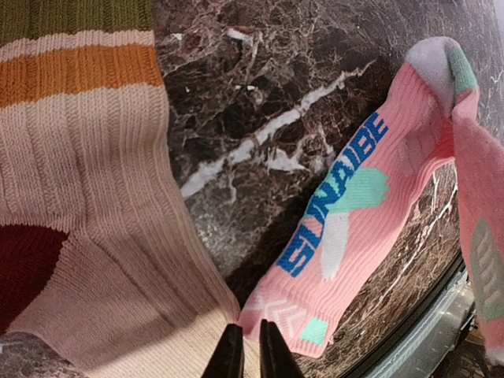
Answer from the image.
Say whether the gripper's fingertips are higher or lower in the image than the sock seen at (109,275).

lower

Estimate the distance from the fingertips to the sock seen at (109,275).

5.6cm

